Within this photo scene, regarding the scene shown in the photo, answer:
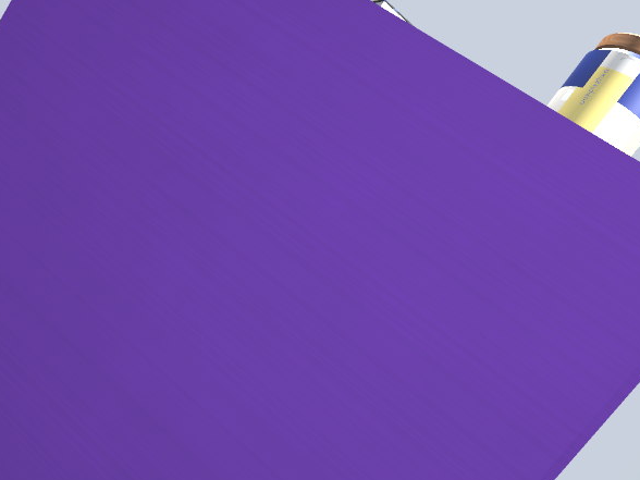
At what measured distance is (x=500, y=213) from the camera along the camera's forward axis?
0.982 ft

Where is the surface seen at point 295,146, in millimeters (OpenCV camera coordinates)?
(-16, -58, 325)

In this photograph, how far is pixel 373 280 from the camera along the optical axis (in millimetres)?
313

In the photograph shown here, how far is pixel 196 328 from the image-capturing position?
337 mm

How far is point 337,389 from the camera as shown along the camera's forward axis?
31.7cm

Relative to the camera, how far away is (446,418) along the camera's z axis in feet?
1.00

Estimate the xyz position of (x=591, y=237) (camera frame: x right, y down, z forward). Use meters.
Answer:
(0.145, -0.001, 0.289)

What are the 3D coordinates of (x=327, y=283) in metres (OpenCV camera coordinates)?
(0.004, 0.026, 0.319)

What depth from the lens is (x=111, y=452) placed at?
349mm

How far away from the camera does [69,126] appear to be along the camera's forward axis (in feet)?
1.18

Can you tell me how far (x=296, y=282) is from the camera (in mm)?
323

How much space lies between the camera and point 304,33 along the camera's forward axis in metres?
0.33
